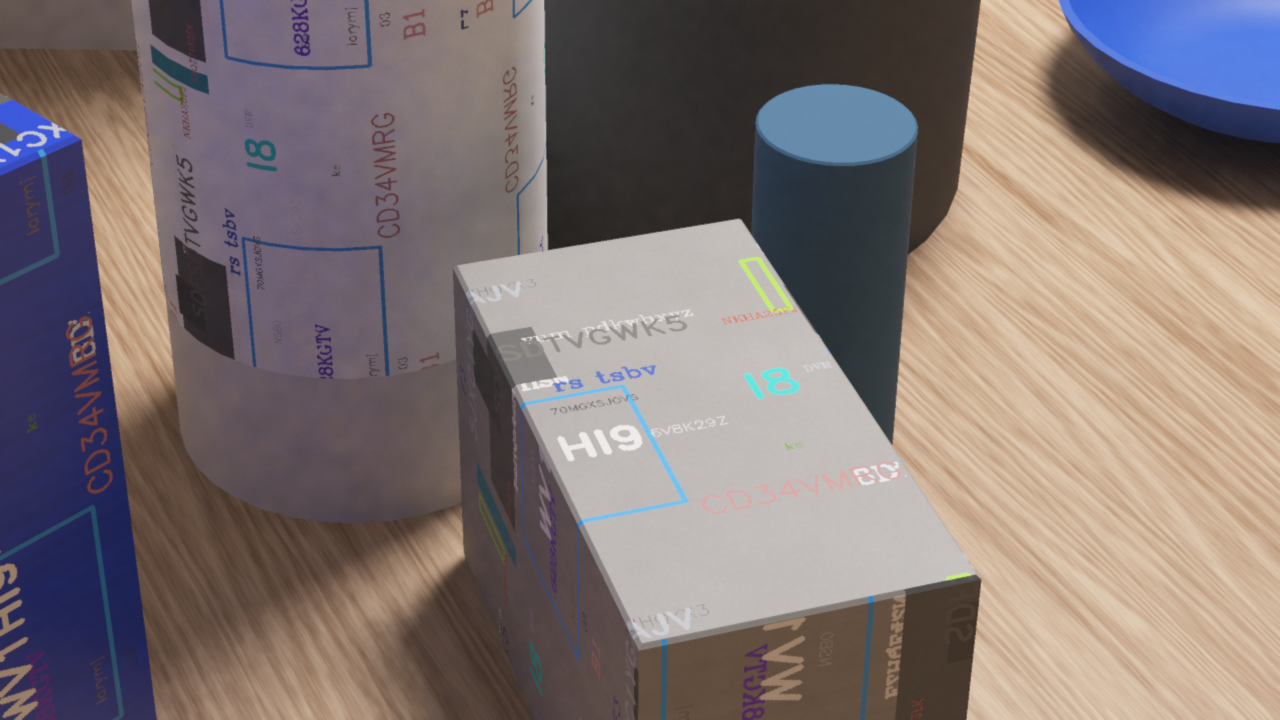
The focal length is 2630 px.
The actual distance between the box located at (693, 496) and the cylinder located at (841, 223) is close to 0.11m.
The actual distance between the surface at (909, 699) and the surface at (343, 395) is close to 0.16m.
The actual distance between the surface at (44, 685) and the surface at (565, 235) is close to 0.23m.
The actual distance between the surface at (2, 518) and the surface at (542, 278) is close to 0.14m.
The distance from the camera to the box located at (693, 496) is 0.48m.
